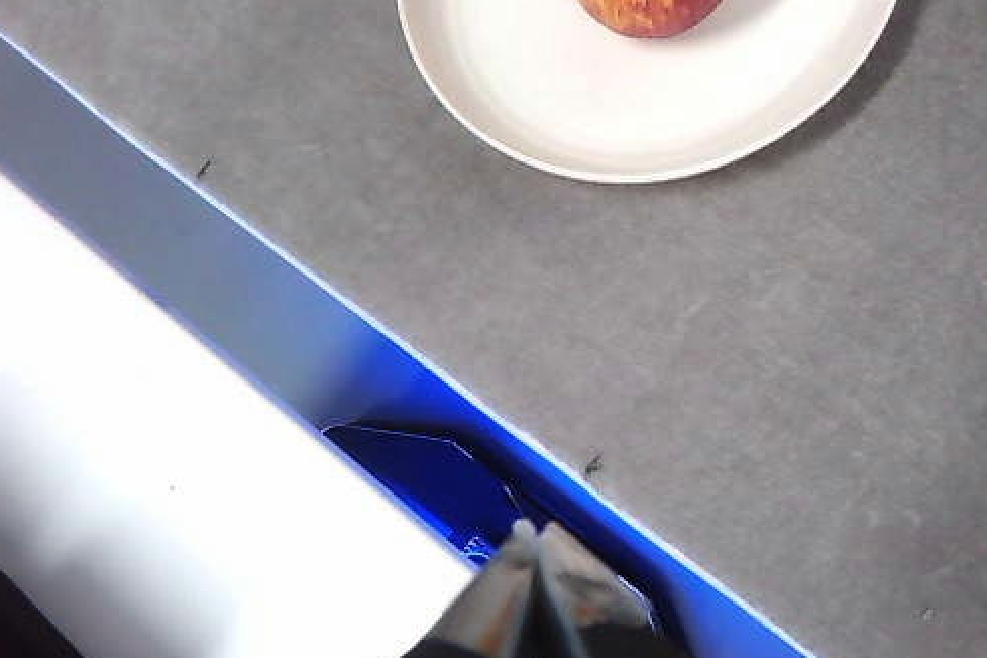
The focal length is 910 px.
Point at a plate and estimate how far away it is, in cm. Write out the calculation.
Location: (578, 99)
Edge pixels: (406, 40), (876, 40)
Apparent span = 876 - 406 = 470 px
Physical span ≈ 18.3 cm
Distance = focal length * physical span / apparent span = 910 * 18.3 / 470 = 35.4 cm
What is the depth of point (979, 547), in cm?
31.8
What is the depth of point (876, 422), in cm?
33.2
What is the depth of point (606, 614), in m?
0.103
